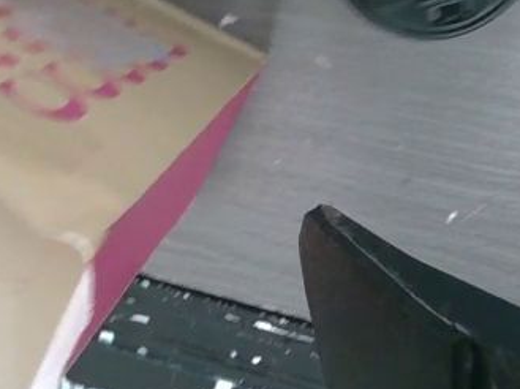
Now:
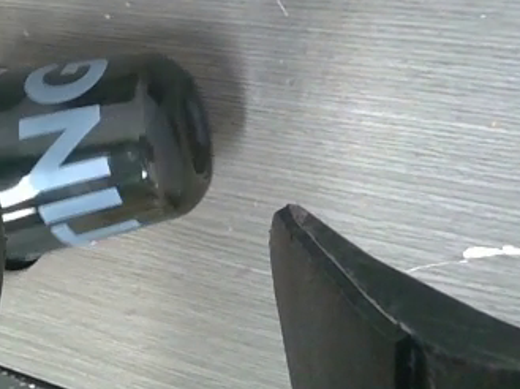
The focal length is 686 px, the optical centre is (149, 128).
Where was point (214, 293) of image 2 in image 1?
[377, 200]
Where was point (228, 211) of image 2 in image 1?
[403, 131]
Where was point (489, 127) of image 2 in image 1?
out of view
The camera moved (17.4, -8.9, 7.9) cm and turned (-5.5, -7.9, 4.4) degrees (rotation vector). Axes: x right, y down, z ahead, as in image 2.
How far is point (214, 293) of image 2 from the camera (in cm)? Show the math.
Match in image 1: (377, 200)
Lens distortion: small
Corrected for the turn = (377, 200) rotated by (5.5, 7.9, -4.4) degrees = (489, 114)
Disparity in x = 489 - 214 = 275 px
Pixels from centre = 489 - 149 = 340 px
Depth = (focal length * move right - pixels from centre * move ahead) / disparity = (686 * 17.4 - 340 * 7.9) / 275 = (11936.4 - 2686) / 275 = 9250.4 / 275 = 33.6 cm
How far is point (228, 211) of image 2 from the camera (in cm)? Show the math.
Match in image 1: (403, 131)
Lens distortion: small
Corrected for the turn = (403, 131) rotated by (5.5, 7.9, -4.4) degrees = (516, 38)
Disparity in x = 516 - 228 = 288 px
Pixels from centre = 516 - 149 = 367 px
Depth = (focal length * move right - pixels from centre * move ahead) / disparity = (686 * 17.4 - 367 * 7.9) / 288 = (11936.4 - 2899.3) / 288 = 9037.1 / 288 = 31.4 cm
